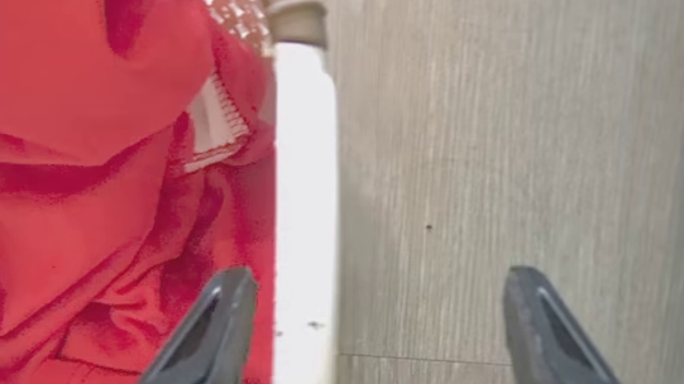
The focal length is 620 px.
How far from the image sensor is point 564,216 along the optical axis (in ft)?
0.879

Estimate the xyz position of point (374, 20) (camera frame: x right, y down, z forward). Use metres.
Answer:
(0.015, -0.075, 0.271)

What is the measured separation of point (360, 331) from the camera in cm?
28.3

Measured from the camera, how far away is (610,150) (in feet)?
0.865

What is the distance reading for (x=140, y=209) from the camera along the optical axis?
21.2cm

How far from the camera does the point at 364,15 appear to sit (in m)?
0.272

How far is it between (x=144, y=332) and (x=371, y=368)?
0.334ft

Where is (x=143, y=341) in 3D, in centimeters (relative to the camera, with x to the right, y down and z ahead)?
(-7.4, 5.6, 23.8)

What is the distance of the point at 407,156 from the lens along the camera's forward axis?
27.5cm

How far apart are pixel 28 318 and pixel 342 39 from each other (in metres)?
0.165

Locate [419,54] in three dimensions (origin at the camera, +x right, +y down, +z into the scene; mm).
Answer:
(34, -60, 271)

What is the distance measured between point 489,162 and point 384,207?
1.98 inches

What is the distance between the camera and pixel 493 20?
0.266 metres

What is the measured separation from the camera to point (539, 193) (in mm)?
269

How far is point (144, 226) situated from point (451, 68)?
0.468ft

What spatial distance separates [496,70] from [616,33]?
53 mm

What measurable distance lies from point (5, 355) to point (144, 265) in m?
0.063

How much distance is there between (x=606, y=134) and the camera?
0.263 metres
